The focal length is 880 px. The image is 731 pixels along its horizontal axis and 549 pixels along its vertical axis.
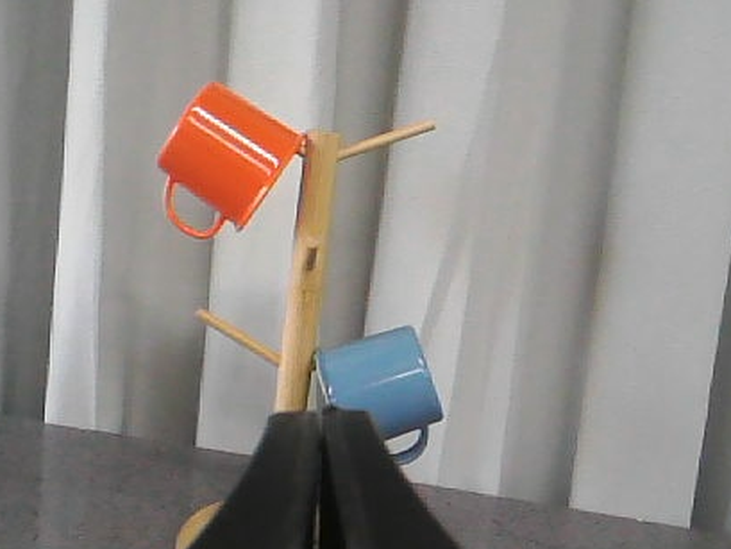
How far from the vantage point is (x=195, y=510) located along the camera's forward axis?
648 mm

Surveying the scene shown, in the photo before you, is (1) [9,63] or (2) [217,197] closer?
(2) [217,197]

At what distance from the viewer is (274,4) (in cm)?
66.7

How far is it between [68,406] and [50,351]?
0.051 meters

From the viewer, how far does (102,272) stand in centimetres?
72.0

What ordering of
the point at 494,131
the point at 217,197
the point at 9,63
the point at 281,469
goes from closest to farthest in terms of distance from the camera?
the point at 281,469
the point at 217,197
the point at 494,131
the point at 9,63

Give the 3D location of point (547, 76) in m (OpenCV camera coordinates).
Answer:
(0.134, -0.147, 0.660)

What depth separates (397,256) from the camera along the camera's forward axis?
0.704m

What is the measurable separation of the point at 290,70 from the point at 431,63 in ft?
0.353

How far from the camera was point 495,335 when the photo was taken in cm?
70.9

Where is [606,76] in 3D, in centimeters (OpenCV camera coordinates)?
(18.0, -14.9, 67.2)

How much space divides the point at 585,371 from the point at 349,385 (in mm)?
249

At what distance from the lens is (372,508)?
8.7cm

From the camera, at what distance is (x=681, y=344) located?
691 millimetres

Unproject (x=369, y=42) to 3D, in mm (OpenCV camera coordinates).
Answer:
(3, -181, 687)

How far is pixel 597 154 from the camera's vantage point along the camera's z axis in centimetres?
68.4

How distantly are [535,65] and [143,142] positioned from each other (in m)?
0.315

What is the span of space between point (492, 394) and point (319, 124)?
0.257 m

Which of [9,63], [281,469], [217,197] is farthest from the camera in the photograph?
[9,63]

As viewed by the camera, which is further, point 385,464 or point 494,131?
point 494,131

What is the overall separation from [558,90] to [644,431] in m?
0.276

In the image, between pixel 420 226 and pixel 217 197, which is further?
pixel 420 226

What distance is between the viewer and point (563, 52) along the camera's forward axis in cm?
65.8
